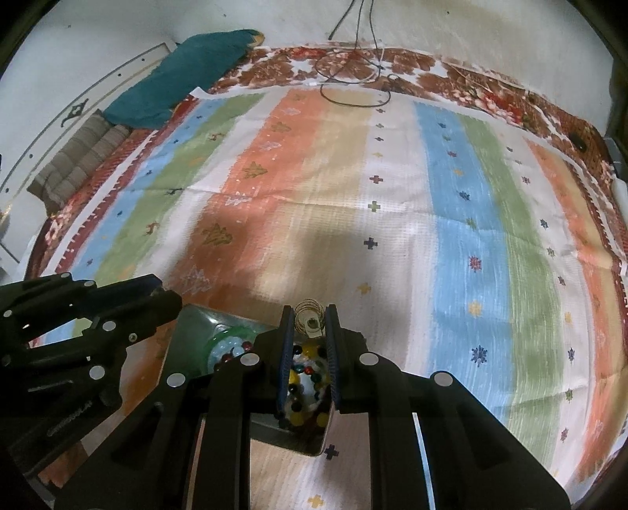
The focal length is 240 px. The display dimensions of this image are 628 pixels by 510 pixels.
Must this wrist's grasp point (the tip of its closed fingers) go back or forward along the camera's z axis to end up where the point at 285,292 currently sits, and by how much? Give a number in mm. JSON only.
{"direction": "forward", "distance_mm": 128}

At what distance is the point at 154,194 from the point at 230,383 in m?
0.431

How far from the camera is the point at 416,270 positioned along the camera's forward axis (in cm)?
25.5

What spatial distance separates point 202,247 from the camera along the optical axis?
28.8cm

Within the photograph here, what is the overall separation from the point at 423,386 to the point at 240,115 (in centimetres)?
59.2

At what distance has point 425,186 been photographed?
0.319 metres

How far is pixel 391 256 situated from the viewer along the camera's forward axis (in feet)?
0.881

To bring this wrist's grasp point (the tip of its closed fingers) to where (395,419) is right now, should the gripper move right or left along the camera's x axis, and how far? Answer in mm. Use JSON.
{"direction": "right", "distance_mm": 21}

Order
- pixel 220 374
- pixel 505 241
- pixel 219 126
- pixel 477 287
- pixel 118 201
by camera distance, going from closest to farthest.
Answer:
1. pixel 220 374
2. pixel 477 287
3. pixel 505 241
4. pixel 118 201
5. pixel 219 126

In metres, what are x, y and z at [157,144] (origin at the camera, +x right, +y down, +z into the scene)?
(-0.391, -0.283, 0.467)

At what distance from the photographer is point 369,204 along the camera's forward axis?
1.016 ft

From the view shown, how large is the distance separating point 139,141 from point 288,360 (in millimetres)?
747

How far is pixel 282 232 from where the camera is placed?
299 millimetres

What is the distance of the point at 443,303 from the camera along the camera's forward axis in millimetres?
233

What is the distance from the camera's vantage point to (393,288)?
0.814ft

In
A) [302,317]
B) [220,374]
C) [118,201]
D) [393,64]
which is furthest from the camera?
[393,64]

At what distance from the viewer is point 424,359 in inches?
8.03

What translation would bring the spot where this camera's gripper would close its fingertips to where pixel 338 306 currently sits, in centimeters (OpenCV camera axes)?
(2.5, 1.5, 11.6)

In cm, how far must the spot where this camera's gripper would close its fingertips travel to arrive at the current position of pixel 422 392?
7.5

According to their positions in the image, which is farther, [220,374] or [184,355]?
[184,355]

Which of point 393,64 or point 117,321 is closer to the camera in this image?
point 117,321

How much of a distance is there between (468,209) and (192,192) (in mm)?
425

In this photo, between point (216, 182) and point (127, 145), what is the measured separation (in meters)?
0.476

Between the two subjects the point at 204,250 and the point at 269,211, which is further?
the point at 269,211

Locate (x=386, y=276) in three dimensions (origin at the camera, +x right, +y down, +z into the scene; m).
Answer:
(0.080, 0.022, 0.257)

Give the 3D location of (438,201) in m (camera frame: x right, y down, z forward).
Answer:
(0.176, -0.078, 0.302)

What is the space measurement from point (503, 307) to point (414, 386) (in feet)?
0.821
